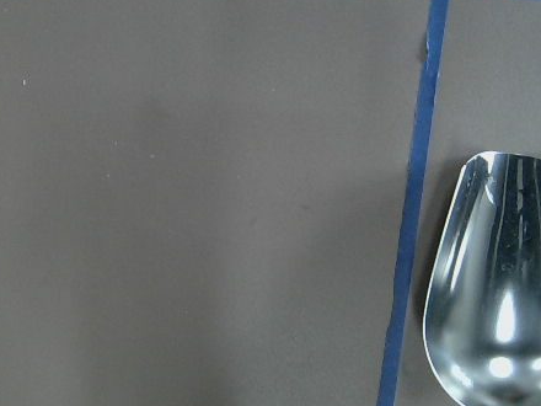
How far apart, point to point, are the spot at (315, 340) and the spot at (121, 185) (cm)? Round it.
=> 15 cm
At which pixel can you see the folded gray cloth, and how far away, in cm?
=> I can't see the folded gray cloth here.
Point to the shiny steel scoop.
=> (515, 318)
Any idea how far the spot at (349, 47) is from the spot at (203, 74) (cm)? Round it.
=> 9 cm
